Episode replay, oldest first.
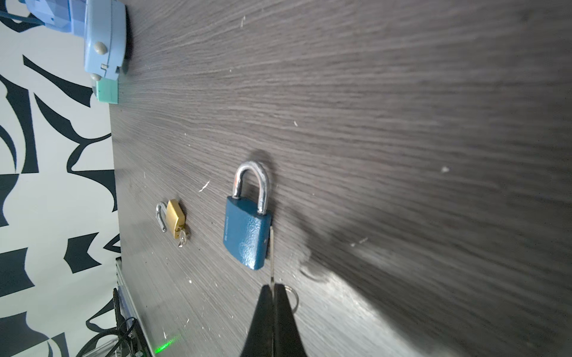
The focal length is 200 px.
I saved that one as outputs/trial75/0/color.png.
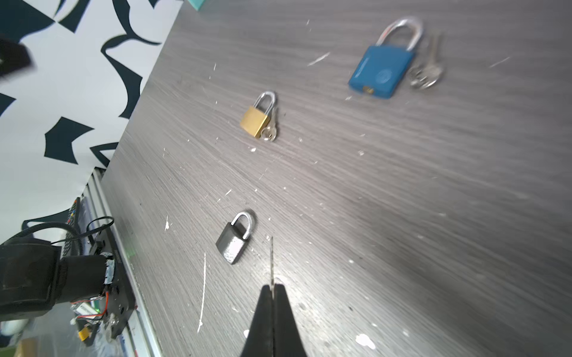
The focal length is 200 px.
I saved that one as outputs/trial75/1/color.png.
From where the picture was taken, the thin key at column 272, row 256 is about 7.5 inches away.
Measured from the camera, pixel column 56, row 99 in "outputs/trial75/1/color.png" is 17.2 inches away.
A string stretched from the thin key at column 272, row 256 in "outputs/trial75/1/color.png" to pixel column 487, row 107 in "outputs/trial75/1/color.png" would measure 7.6 inches.
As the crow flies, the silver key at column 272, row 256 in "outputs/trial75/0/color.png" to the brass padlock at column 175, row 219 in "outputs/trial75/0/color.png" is 5.5 inches.
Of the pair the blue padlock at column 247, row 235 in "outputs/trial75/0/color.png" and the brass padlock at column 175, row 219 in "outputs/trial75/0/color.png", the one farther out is the brass padlock.
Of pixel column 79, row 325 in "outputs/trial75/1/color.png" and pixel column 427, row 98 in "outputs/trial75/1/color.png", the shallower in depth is pixel column 427, row 98 in "outputs/trial75/1/color.png".
